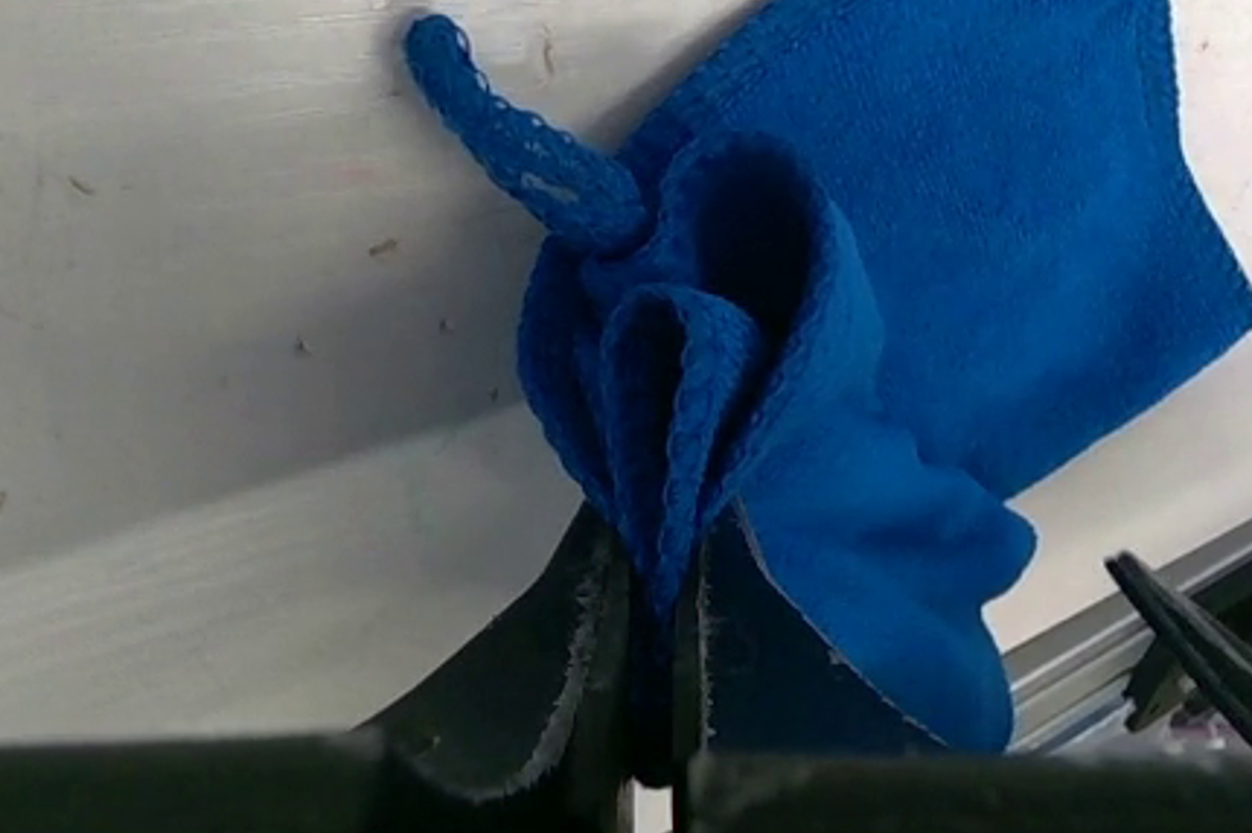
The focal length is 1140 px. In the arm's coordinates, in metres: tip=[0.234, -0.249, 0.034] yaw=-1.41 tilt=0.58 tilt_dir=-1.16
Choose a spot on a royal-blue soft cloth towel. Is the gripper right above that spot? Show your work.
Royal-blue soft cloth towel: at (904, 251)
Going straight down, the gripper lands at: (582, 370)
Gap right in the picture ≈ 0.053 m
Gap up in the picture ≈ 0.005 m
Picture right, in the arm's axes = (cos(yaw), sin(yaw)) = (cos(-1.41), sin(-1.41)) = (0.160, -0.987)
Picture up, in the arm's axes = (-sin(yaw), cos(yaw)) = (0.987, 0.160)
Move = gap right × picture right + gap up × picture up = 0.053 × (0.160, -0.987) + 0.005 × (0.987, 0.160) = (0.013, -0.052) m
Target = tip + move = (0.234, -0.249) + (0.013, -0.052) = (0.247, -0.301) m
Length of the move = √(0.013² + (-0.052)²) = 0.054 m
Lined up (within 0.02 m)? 0.054 ≥ 0.02, so no
